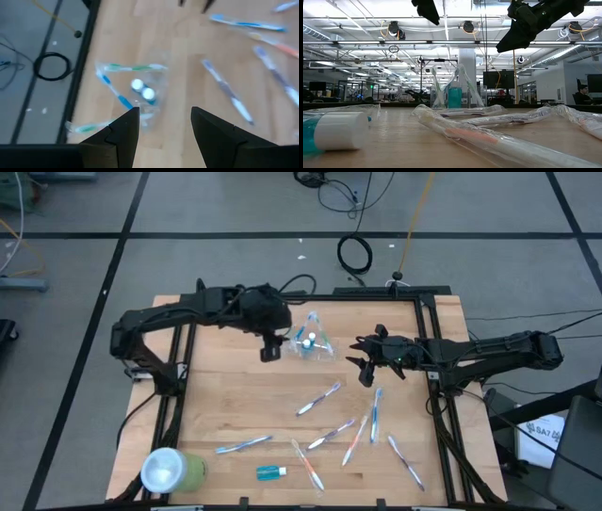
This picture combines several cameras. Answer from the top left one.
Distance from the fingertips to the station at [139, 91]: 0.200m.
